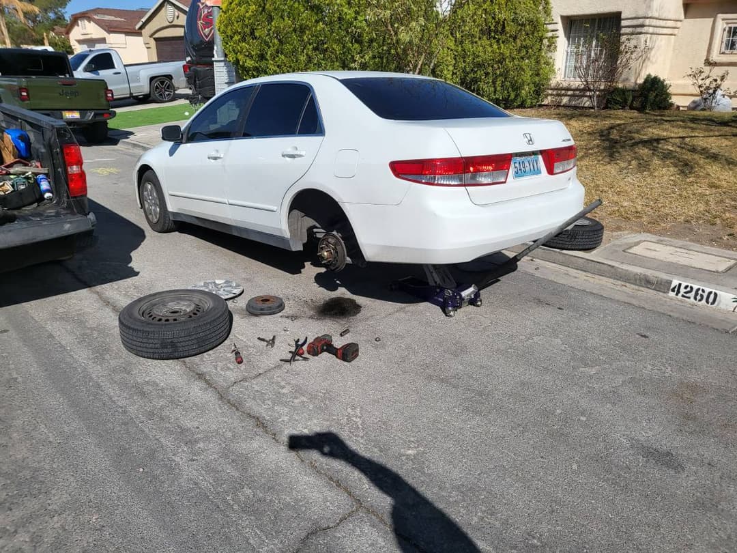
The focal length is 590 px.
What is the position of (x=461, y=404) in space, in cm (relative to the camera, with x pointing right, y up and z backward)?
(55, -76, -353)

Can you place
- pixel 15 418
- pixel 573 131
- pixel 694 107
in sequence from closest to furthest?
pixel 15 418 < pixel 573 131 < pixel 694 107

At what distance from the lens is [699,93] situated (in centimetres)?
1409

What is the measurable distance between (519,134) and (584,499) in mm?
2490

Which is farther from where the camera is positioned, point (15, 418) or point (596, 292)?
point (596, 292)

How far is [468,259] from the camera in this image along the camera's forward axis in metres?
4.07

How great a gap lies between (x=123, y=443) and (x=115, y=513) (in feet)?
1.74

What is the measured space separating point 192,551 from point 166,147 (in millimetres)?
4903

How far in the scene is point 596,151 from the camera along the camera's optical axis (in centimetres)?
1018

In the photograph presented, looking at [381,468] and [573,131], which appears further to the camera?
[573,131]

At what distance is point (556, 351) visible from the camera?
13.8 ft

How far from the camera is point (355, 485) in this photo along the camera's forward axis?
2844 millimetres

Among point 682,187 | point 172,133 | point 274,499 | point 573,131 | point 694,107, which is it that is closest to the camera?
point 274,499

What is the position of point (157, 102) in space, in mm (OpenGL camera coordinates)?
(-7722, 6395, -21812)

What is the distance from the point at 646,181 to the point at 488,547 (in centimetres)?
745

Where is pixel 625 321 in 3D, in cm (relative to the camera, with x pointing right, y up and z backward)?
(203, -36, -470)

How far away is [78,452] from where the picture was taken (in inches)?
120

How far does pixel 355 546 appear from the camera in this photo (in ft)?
8.14

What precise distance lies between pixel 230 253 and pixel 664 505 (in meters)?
4.72

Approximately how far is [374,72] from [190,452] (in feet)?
11.8

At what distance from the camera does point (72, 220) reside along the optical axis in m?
4.70

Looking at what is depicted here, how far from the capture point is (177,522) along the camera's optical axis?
260 centimetres

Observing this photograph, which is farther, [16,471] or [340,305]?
[340,305]
